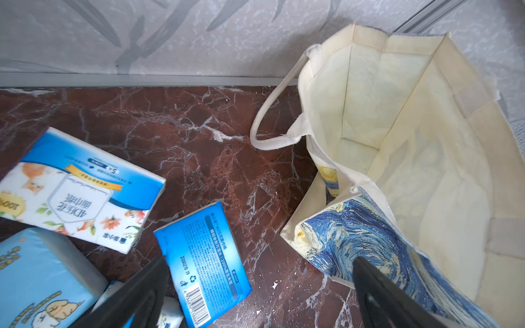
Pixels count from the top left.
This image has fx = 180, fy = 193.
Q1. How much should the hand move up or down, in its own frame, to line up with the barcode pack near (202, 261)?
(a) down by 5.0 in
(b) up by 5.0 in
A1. a

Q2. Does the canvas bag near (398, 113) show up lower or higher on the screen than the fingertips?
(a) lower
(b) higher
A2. b

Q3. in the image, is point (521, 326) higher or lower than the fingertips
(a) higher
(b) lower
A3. b

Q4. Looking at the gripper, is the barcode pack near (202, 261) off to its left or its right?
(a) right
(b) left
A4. b

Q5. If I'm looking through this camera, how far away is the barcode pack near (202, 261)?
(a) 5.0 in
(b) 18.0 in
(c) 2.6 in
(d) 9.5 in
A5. d

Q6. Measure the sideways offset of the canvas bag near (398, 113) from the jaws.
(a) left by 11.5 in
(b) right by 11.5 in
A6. b

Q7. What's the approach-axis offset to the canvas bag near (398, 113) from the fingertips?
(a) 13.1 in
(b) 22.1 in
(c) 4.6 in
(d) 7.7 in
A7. a

